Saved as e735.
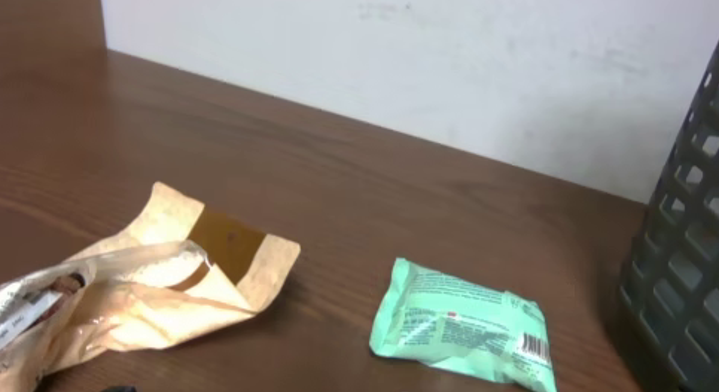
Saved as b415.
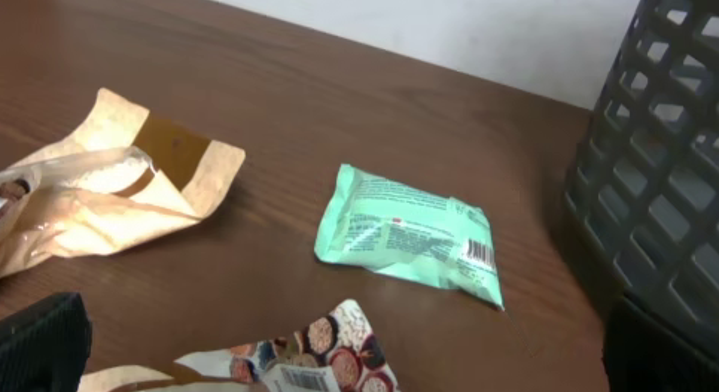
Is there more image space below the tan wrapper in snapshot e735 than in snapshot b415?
no

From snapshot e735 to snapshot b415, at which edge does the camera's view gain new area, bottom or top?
bottom

